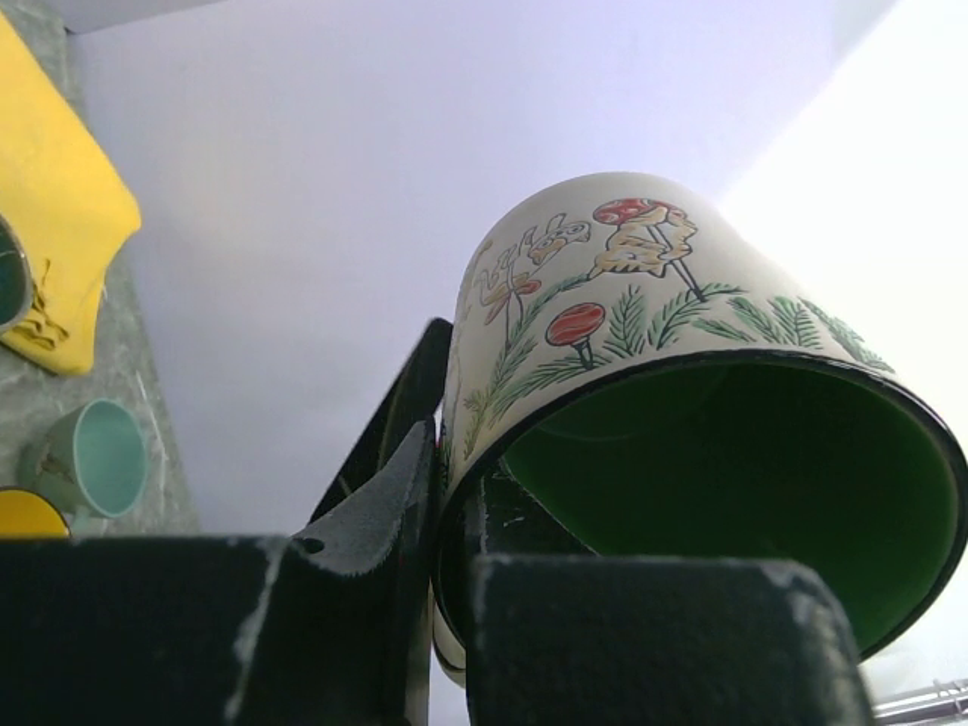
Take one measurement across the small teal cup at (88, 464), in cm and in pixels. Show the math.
Actual span ≈ 8.7 cm
Edges: (54, 424), (129, 511)
Span in the image = √((129 - 54)² + (511 - 424)²) = 115 px
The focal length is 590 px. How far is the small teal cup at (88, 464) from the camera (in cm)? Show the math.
Depth = focal length · actual span / span in the image = 590 · 8.7 / 115 = 44.6 cm
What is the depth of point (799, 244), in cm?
72.3
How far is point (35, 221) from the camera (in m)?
0.48
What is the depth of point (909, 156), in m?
0.72
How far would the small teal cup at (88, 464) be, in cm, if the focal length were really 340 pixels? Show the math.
Depth = focal length · actual span / span in the image = 340 · 8.7 / 115 = 25.7 cm
